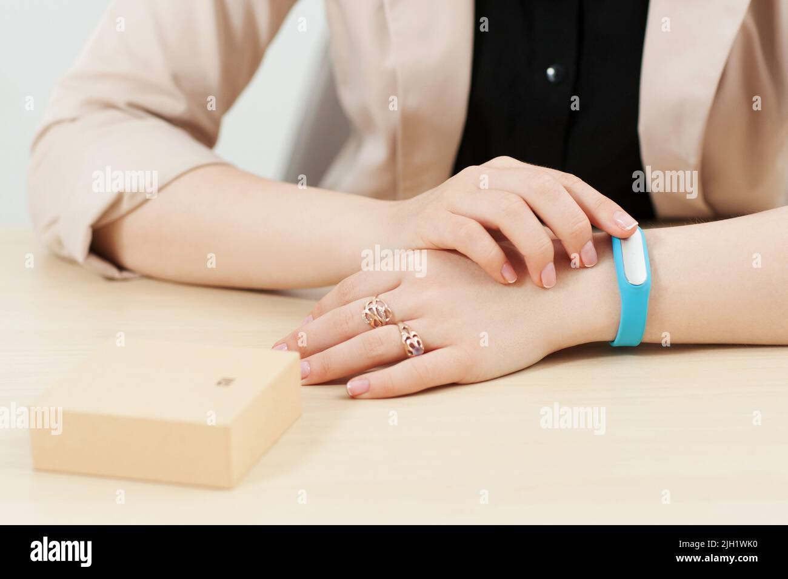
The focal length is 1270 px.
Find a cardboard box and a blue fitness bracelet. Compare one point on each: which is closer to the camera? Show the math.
Cardboard box: pixel (170, 411), depth ≈ 52.1 cm
Blue fitness bracelet: pixel (632, 287), depth ≈ 63.3 cm
Depths: 52.1 < 63.3
Answer: cardboard box
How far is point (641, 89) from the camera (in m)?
0.782
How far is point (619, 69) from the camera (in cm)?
80.1
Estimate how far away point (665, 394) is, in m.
0.600
